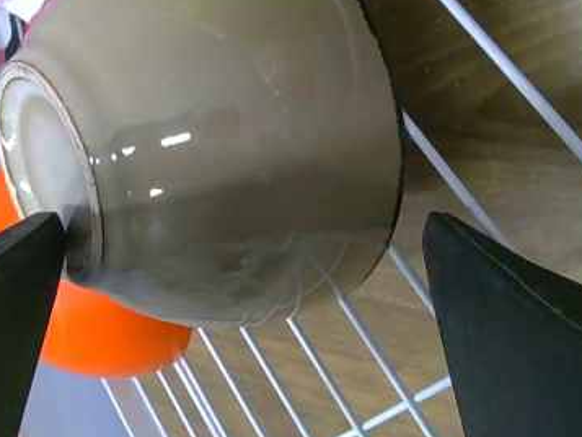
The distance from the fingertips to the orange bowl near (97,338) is 100 mm.
